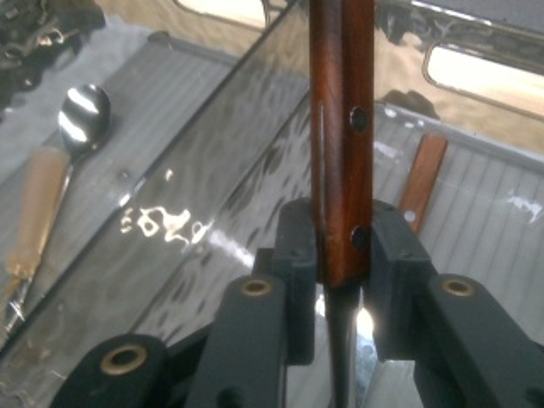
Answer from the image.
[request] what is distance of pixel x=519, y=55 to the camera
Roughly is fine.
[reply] 18 cm.
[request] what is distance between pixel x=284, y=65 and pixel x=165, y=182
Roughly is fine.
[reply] 11 cm.
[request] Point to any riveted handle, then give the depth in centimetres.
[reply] x=339, y=128, 8 cm
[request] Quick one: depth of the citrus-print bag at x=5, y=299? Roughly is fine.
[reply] I can't see the citrus-print bag here.
